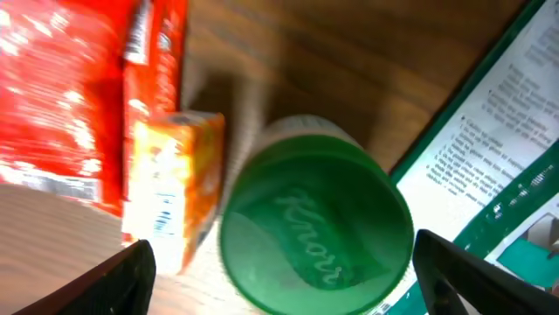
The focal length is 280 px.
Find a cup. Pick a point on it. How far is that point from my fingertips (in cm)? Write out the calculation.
Where the fingertips would meet: pixel (276, 260), depth ≈ 9.5 cm
Cup: pixel (315, 229), depth ≈ 9.2 cm
Ahead = object depth - fingertip depth = 9.2 - 9.5 = -0.3 cm
Right of the fingertips ≈ 1.3 cm
Down from the fingertips ≈ -1.1 cm
Straight-line distance = √(ahead² + right² + down²) = √((-0.3)² + 1.3² + (-1.1)²) = 1.7 cm
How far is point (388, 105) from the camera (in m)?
0.163
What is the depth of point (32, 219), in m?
0.191
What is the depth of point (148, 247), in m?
0.086
